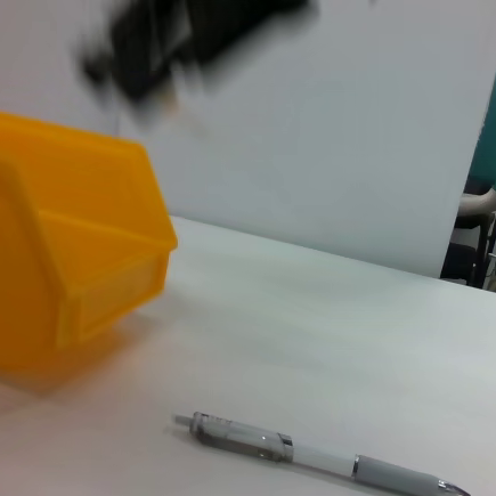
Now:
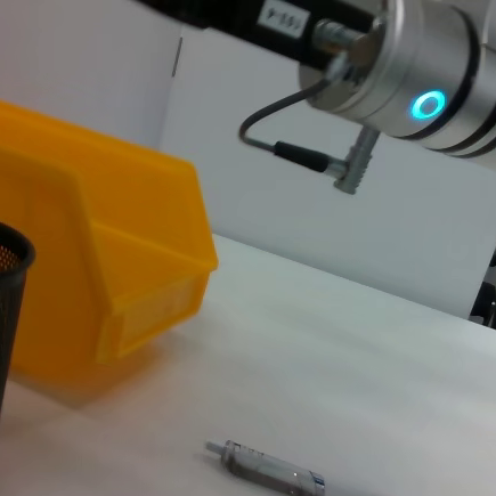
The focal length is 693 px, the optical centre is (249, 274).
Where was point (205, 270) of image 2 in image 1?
[165, 250]
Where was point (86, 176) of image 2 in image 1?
[36, 167]
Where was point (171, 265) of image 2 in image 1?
[130, 247]
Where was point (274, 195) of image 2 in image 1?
[237, 173]
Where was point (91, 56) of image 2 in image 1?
[37, 48]
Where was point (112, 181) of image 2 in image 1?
[63, 170]
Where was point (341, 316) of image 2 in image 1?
[311, 286]
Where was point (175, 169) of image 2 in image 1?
[124, 151]
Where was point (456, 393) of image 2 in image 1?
[427, 349]
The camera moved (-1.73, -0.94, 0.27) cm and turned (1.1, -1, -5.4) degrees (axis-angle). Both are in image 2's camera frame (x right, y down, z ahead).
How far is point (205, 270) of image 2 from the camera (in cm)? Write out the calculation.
Same point in image 1: (165, 250)
Lens distortion: small
Without the rotation = (165, 250) rotated by (-1.1, 1, 5.4) degrees = (179, 256)
Parallax in x = 179 − 205 = -26 px
Pixels from centre = 179 − 249 = -70 px
Depth = (focal length × move right − pixels from centre × move ahead) ÷ parallax = (693 × (-1.73) − (-70) × 0.27) ÷ (-26) = (-1198.89 − (-18.9)) ÷ (-26) = -1179.99 ÷ (-26) = 45.4 cm
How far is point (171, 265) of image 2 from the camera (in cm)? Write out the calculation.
Same point in image 1: (130, 247)
Lens distortion: small
Without the rotation = (130, 247) rotated by (-1.1, 1, 5.4) degrees = (145, 250)
Parallax in x = 145 − 171 = -26 px
Pixels from centre = 145 − 249 = -104 px
Depth = (focal length × move right − pixels from centre × move ahead) ÷ parallax = (693 × (-1.73) − (-104) × 0.27) ÷ (-26) = (-1198.89 − (-28.08)) ÷ (-26) = -1170.81 ÷ (-26) = 45.0 cm
